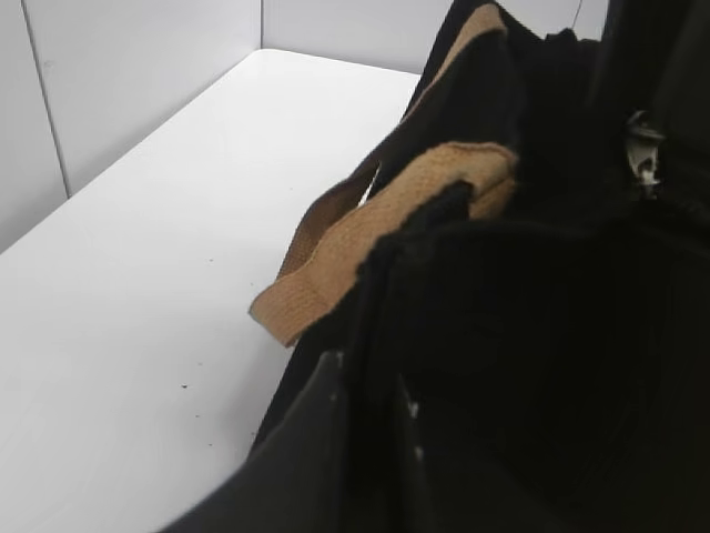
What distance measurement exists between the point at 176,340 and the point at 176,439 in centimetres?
6.0

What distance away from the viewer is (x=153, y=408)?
24.7 centimetres

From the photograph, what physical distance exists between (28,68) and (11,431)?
22.3cm

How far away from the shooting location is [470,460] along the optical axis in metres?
0.08

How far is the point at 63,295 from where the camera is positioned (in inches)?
11.80

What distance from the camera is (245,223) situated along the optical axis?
14.84 inches

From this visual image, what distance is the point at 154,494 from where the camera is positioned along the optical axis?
21.5cm

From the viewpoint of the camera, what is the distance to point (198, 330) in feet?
0.95

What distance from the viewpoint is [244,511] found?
0.06m

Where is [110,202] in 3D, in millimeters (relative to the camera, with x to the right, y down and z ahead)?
(-170, -32, 381)

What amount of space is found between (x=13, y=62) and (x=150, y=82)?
5.91 inches

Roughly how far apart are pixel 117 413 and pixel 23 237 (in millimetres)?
160

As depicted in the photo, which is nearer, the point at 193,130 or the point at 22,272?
the point at 22,272

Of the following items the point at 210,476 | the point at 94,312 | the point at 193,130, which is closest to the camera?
the point at 210,476

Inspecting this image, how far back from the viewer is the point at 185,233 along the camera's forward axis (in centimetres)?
36.0

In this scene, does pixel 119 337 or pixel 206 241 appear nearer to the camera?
pixel 119 337

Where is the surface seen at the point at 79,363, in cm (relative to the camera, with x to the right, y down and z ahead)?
(-13.2, 5.5, 26.3)

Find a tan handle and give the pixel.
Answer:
(378,228)
